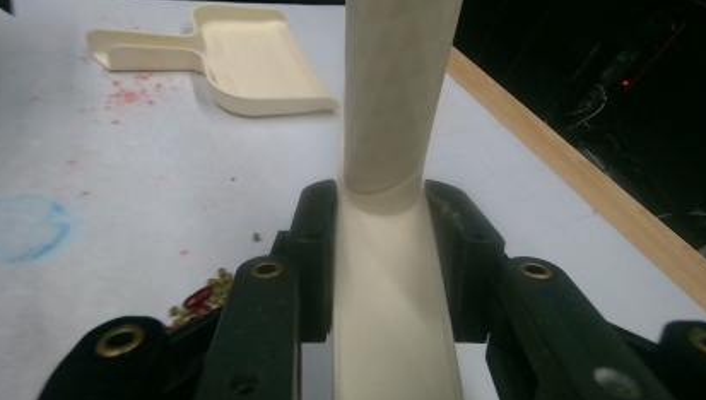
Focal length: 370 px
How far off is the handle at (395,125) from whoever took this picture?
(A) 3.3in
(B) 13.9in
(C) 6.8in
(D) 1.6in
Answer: (A) 3.3in
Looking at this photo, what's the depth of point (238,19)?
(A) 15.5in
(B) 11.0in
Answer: (A) 15.5in
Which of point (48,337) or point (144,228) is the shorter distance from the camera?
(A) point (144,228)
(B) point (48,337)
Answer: (B) point (48,337)
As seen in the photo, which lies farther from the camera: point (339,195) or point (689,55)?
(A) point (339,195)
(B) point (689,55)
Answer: (B) point (689,55)
